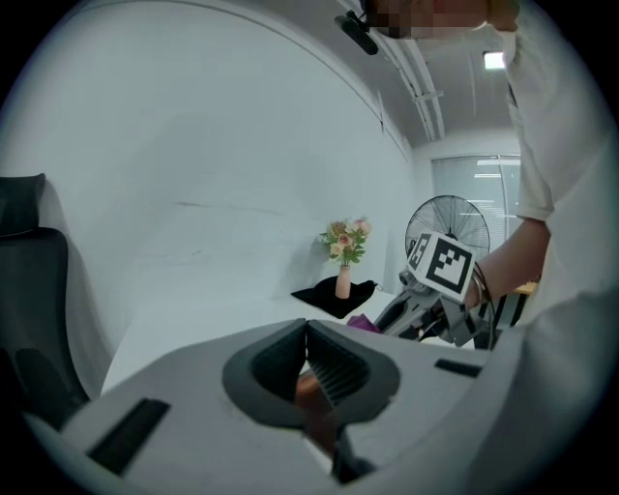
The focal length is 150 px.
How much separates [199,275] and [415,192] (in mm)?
2850

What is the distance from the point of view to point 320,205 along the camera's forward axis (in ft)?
2.080

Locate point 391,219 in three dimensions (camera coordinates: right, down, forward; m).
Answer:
(0.767, -0.260, 1.259)

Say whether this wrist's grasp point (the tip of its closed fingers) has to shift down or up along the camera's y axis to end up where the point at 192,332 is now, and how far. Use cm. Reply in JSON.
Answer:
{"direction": "down", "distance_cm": 14.8}

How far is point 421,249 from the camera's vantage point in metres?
0.166

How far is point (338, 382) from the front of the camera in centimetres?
6.7

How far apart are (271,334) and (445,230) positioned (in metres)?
1.500

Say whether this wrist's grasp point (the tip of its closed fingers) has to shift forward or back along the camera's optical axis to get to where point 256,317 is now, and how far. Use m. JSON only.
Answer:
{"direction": "forward", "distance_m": 0.267}

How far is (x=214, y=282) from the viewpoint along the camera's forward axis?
383mm

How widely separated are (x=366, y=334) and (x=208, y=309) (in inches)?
18.37

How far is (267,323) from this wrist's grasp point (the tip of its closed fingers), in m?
0.312

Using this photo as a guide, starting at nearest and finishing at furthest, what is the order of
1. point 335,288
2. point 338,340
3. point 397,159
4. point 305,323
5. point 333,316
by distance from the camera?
1. point 338,340
2. point 305,323
3. point 333,316
4. point 335,288
5. point 397,159

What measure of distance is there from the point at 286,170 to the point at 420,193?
8.308 ft

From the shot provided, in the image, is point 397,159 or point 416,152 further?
point 416,152

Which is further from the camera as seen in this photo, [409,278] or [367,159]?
[367,159]

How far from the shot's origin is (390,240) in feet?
4.171

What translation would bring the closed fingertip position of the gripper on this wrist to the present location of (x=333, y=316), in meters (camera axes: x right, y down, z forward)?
(0.063, 0.157, 0.306)

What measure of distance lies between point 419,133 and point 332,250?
299.3 cm

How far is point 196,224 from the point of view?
0.341 m

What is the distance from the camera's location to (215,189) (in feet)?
1.184

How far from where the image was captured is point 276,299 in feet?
1.689

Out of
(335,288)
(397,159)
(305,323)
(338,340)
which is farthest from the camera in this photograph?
(397,159)

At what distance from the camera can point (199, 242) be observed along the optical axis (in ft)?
1.147

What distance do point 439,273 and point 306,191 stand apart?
0.538 metres

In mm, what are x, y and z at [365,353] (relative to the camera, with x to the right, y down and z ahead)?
(27, 52, 60)

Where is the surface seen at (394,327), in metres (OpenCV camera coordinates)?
(0.108, 0.103, 0.159)

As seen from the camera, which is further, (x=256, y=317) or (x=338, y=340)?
(x=256, y=317)
